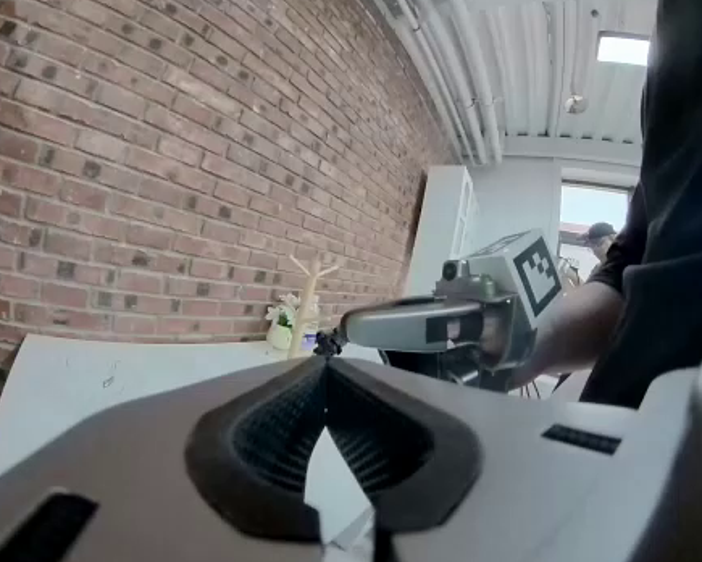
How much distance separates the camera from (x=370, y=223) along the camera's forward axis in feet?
4.19

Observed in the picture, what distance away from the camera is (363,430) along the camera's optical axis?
0.301ft

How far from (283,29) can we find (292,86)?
21.8 cm

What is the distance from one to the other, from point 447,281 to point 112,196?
2.205 feet

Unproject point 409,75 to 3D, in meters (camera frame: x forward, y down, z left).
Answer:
(1.286, -1.366, -0.433)

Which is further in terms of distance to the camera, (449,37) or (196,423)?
(449,37)

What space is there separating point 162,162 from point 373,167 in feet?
3.25

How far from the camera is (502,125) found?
2203mm

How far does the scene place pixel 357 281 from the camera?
51.40 inches

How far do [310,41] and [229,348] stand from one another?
115.3 cm

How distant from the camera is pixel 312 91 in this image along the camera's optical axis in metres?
0.74

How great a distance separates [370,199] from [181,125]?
3.085 feet

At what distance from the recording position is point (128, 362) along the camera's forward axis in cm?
42.8

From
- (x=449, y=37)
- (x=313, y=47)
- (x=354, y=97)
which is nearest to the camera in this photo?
(x=313, y=47)

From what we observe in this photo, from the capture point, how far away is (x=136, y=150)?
15.20 inches

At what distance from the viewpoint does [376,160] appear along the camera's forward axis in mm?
1185

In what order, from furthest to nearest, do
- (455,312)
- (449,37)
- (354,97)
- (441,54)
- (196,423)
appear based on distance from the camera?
1. (441,54)
2. (449,37)
3. (354,97)
4. (455,312)
5. (196,423)

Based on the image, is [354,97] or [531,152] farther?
[531,152]

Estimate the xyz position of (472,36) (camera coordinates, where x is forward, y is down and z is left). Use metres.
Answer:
(0.939, -1.390, -0.773)

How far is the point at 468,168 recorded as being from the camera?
256.5cm

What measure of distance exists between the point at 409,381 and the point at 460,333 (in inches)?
3.93

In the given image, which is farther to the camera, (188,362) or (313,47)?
(313,47)

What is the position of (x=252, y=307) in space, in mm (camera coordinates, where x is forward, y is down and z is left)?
(796, 98, 334)
